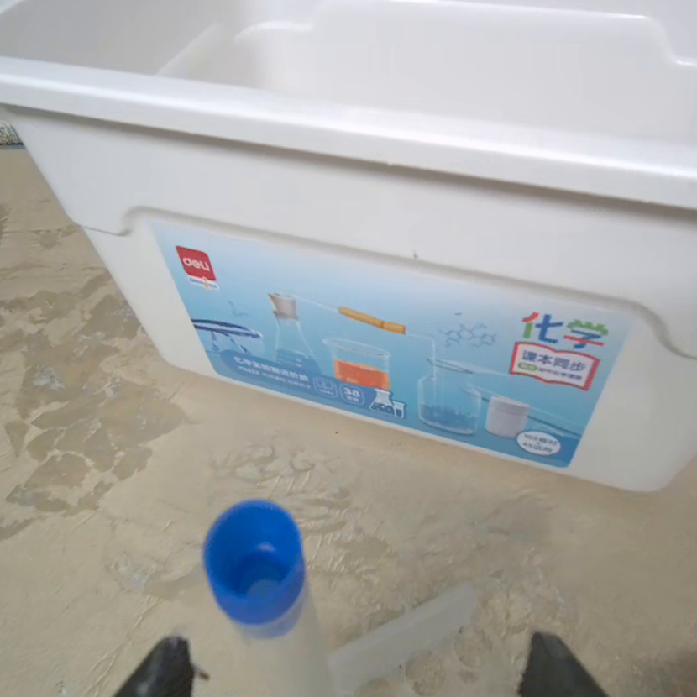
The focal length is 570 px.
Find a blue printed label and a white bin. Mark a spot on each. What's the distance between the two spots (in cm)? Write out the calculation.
Blue printed label: pixel (477, 364), depth ≈ 22.1 cm
White bin: pixel (448, 147), depth ≈ 14.3 cm
Gap across the image ≈ 5.8 cm
Depth gap = 22.1 − 14.3 = 7.8 cm
Distance = √(gap across the image² + depth gap²) = √(5.8² + 7.8²) = 9.7 cm
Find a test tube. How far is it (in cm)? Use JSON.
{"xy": [253, 557], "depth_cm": 8.9}
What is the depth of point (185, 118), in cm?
16.4
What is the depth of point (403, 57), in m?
0.35
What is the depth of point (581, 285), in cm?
17.4
